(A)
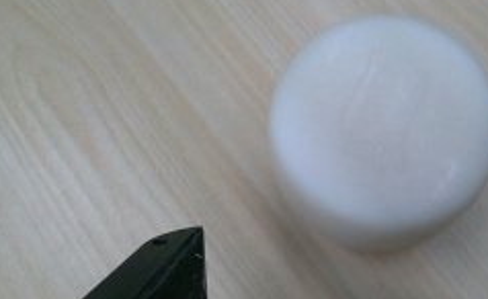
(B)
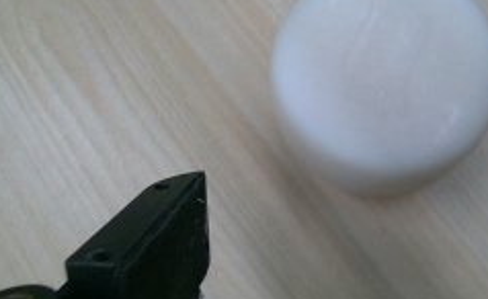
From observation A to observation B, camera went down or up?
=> Down
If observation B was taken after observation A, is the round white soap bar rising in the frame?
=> Yes
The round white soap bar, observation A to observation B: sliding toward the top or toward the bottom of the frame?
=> Toward the top
